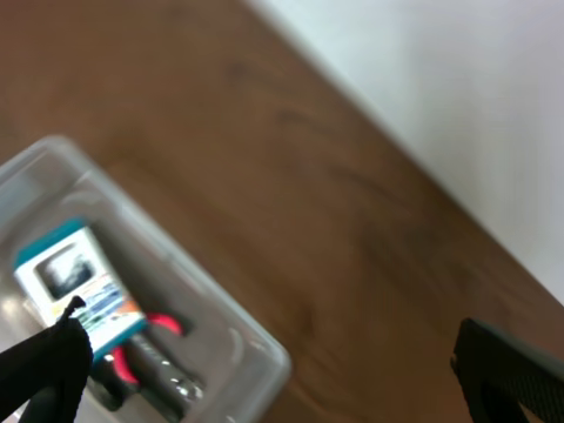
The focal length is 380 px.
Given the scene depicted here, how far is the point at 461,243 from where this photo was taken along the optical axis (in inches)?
21.61

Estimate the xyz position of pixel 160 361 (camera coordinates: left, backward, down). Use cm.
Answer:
(13.7, -42.4, 16.9)

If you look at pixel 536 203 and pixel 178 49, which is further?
pixel 178 49

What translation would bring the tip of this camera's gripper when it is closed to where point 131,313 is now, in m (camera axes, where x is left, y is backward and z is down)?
(0.151, -0.290, 0.070)

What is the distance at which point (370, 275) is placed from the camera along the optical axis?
1.663ft

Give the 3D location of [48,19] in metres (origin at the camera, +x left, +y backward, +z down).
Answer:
(0.298, -0.472, -0.246)

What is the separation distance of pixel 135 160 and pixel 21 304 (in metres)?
0.204

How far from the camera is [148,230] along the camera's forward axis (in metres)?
0.451

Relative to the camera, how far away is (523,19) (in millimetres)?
320

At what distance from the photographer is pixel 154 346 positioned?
1.400 ft

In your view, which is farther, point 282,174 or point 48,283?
point 282,174

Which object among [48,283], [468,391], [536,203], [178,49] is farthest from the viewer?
[178,49]

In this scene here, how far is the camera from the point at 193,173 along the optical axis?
18.80 inches

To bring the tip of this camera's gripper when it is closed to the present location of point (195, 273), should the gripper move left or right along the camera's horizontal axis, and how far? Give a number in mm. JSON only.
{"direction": "left", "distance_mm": 100}

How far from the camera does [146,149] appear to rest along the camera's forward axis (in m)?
0.469

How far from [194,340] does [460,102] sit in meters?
0.401

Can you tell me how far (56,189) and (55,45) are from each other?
19.1 centimetres

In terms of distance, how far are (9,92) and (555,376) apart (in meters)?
0.559

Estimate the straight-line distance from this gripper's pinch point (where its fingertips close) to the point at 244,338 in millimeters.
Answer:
379

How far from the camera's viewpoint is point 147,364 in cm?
42.0

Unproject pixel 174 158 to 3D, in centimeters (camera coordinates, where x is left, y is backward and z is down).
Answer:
(13.6, -47.5, -6.7)

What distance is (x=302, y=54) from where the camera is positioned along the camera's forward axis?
1.761ft

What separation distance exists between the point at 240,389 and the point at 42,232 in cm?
29.0

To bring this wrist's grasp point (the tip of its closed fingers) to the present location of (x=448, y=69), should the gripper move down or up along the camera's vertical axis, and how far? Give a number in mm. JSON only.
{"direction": "up", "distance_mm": 182}

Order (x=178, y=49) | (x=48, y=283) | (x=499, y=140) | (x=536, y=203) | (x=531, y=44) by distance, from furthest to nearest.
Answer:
(x=178, y=49) > (x=536, y=203) > (x=499, y=140) > (x=48, y=283) > (x=531, y=44)

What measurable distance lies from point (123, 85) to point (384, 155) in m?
0.364

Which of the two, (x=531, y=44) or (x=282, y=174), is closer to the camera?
(x=531, y=44)
